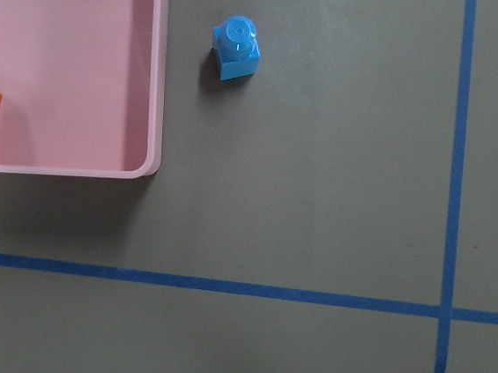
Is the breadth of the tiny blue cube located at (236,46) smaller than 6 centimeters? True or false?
true

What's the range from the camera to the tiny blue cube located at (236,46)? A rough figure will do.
30 centimeters

